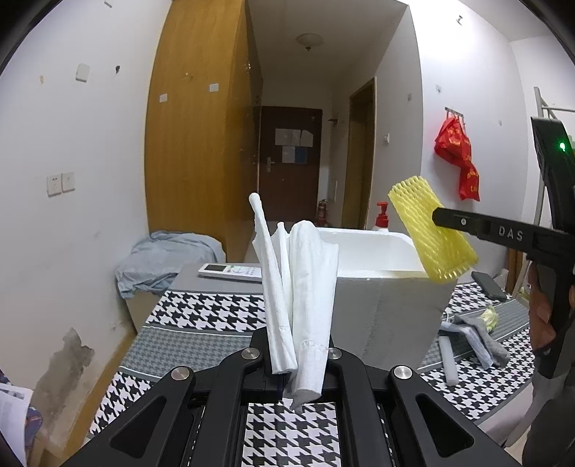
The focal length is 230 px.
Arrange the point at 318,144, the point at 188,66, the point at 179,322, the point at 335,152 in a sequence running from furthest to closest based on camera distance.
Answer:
the point at 318,144
the point at 335,152
the point at 188,66
the point at 179,322

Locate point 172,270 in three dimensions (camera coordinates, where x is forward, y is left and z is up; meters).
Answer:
(1.023, 0.575, -0.177)

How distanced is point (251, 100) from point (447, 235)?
2632 mm

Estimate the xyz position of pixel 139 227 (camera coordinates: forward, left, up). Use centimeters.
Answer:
(128.8, 98.9, 6.1)

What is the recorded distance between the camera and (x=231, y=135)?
58.03 inches

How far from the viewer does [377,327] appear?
21.5 cm

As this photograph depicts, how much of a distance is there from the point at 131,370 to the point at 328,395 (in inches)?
12.58

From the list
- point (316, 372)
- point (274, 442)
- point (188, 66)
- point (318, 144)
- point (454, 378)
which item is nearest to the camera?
point (316, 372)

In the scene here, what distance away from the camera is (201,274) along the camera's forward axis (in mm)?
523

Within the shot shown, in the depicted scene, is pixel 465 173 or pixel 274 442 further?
pixel 465 173

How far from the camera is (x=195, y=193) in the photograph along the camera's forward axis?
4.538 feet

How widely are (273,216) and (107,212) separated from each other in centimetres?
319.8

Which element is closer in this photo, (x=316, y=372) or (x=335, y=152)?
(x=316, y=372)

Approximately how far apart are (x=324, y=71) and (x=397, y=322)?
12.428 ft

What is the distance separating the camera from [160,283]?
98.9cm

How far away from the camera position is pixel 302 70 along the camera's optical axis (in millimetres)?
2917

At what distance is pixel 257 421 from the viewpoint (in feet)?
0.623

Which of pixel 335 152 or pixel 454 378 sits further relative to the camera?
pixel 335 152

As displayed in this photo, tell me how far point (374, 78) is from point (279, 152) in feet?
7.229

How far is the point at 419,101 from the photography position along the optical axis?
1.188m

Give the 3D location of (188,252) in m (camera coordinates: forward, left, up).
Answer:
(1.222, 0.574, -0.103)

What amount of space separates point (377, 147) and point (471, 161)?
920mm

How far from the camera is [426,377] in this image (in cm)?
23.5
